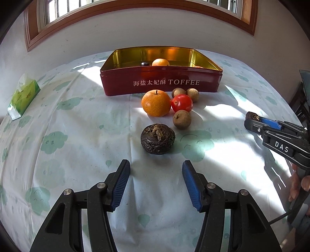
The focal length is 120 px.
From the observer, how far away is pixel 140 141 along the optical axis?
14.6cm

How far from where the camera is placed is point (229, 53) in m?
0.547

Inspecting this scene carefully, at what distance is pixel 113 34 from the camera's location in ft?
1.438

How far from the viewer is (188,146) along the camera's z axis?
0.143m

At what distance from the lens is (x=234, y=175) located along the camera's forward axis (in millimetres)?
116

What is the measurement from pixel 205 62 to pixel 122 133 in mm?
267

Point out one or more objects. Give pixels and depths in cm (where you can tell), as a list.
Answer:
- red TOFFEE tin [160, 84]: 19.9 cm
- green tissue pack [23, 96]
- red tomato [182, 103]: 15.8 cm

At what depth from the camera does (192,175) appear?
0.091 metres

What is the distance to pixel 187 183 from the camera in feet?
0.328

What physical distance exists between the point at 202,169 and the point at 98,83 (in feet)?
0.881

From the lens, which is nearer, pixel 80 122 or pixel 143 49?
pixel 80 122

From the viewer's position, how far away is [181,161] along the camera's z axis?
0.427 feet

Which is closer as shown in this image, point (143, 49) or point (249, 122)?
point (249, 122)

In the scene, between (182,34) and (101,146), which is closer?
(101,146)

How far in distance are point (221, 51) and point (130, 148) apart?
0.800m

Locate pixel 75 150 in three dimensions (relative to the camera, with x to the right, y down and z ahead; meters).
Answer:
(-0.108, 0.027, 0.133)

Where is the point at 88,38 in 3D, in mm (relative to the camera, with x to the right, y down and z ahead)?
(-368, -500, 421)

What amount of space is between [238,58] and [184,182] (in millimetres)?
904
